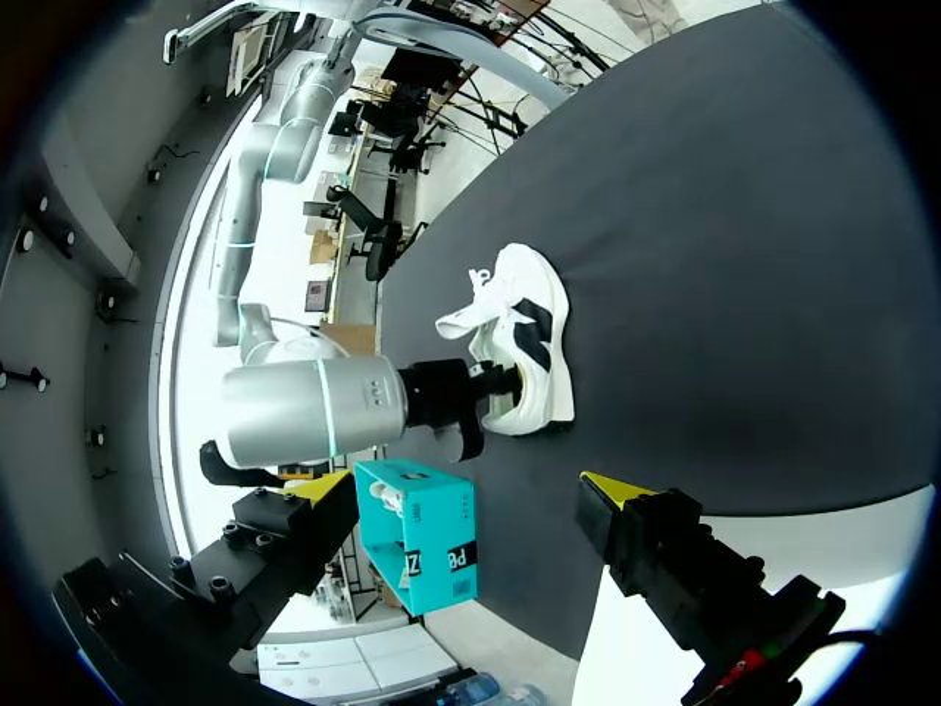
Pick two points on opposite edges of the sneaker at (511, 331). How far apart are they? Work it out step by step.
True span: about 24.7 cm
Edge pixels: (482, 271), (555, 422)
Span in pixels = sqrt((555 - 482)^2 + (422 - 271)^2) = 168 px
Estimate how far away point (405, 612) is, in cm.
260.4
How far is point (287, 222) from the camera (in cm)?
307.1
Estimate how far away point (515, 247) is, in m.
0.452
